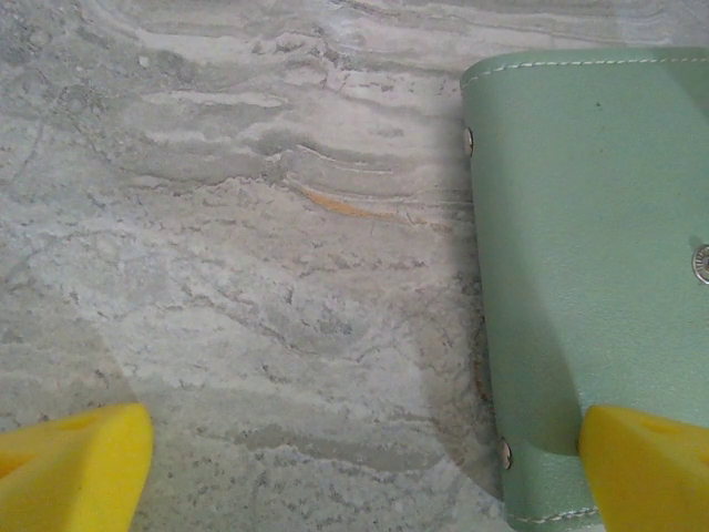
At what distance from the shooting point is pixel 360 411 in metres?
0.101

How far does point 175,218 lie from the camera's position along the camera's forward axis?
0.334ft

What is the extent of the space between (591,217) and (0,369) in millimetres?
133

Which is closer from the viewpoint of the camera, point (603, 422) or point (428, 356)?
point (603, 422)

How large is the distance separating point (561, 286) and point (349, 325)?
4.8cm

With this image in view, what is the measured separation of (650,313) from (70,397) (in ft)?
0.423

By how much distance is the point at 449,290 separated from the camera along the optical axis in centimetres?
10.8

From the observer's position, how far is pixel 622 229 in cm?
9.7

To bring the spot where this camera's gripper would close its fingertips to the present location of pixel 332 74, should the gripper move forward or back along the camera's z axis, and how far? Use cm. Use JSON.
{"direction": "forward", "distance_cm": 1.9}

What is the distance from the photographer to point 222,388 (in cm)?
9.8

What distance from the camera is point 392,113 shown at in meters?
0.112

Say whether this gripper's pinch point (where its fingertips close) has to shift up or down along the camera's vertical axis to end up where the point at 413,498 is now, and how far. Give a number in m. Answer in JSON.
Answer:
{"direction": "down", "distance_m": 0.019}

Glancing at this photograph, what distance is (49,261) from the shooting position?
9.7 cm

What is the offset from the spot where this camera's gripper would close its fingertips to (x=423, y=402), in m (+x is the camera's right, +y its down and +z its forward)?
(0.014, -0.003, 0.011)

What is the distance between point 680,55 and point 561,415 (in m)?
0.092

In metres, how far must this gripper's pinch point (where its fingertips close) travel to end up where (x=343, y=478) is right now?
0.016

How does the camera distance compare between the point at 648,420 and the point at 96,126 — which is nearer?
the point at 648,420

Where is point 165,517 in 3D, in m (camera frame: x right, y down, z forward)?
(-0.042, 0.054, 0.093)

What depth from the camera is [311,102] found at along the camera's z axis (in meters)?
0.110

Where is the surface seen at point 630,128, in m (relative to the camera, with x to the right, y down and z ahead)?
(0.064, -0.033, 0.101)

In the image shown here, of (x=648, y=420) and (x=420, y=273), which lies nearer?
(x=648, y=420)

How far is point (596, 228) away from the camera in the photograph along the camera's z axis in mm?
96

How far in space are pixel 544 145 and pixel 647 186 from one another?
2.6cm

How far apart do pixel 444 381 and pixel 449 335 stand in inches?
0.44

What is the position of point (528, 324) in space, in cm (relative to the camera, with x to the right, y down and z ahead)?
(3.6, 1.2, 9.3)
